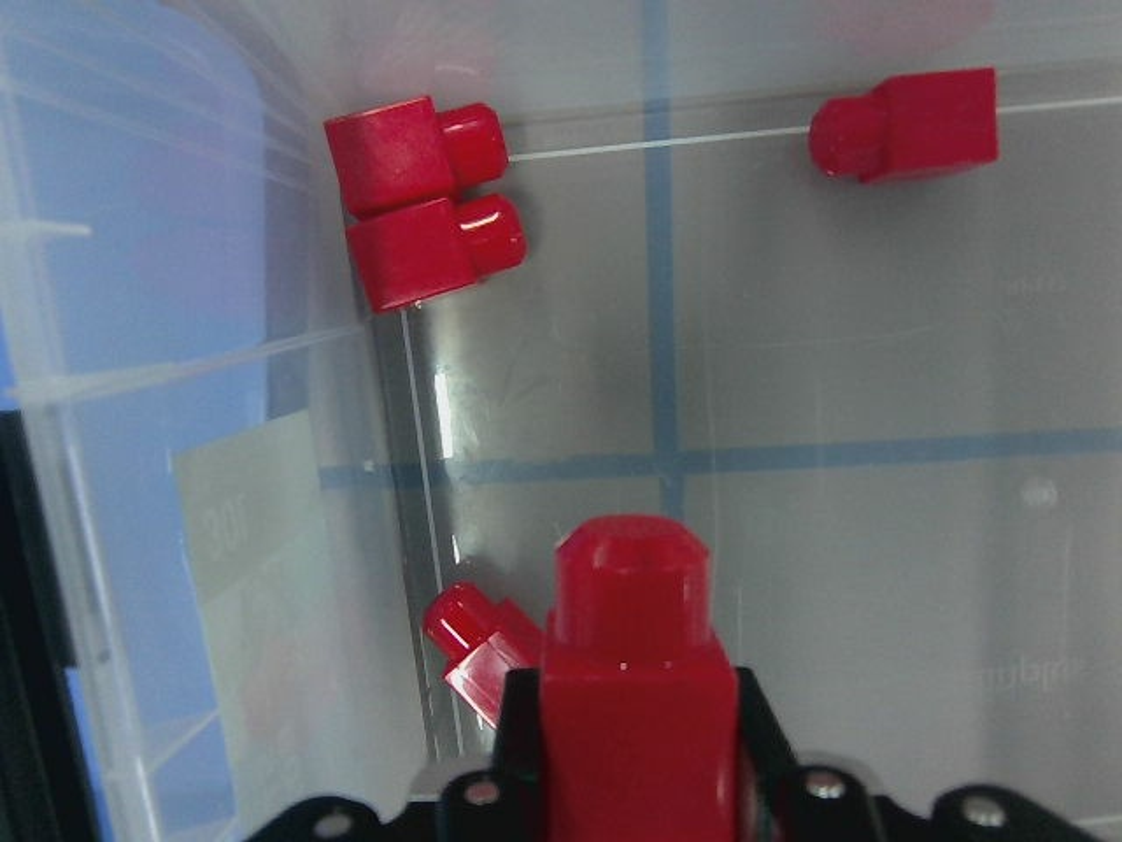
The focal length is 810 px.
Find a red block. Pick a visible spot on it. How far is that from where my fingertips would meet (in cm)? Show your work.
Where the fingertips would meet: at (628, 716), depth ≈ 16.0 cm
Red block: at (924, 123), depth ≈ 27.4 cm
Ahead = object depth − fingertip depth = 27.4 − 16.0 = 11.4 cm
Right of the fingertips ≈ 10.9 cm
Down from the fingertips ≈ -15.9 cm
Straight-line distance = √(ahead² + right² + down²) = √(11.4² + 10.9² + (-15.9)²) = 22.4 cm
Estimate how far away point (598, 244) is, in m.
0.31
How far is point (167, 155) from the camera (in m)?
0.19
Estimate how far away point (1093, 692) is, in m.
0.34
